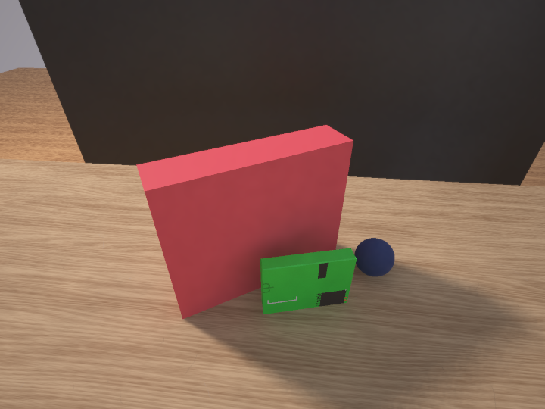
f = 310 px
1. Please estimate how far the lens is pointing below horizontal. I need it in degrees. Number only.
36
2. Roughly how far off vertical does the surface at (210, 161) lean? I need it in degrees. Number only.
90
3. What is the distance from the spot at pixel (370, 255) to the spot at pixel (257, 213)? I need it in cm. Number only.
12.5
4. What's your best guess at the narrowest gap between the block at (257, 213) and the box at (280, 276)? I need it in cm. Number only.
1.7
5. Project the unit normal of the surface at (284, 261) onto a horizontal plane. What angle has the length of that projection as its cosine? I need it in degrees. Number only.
90
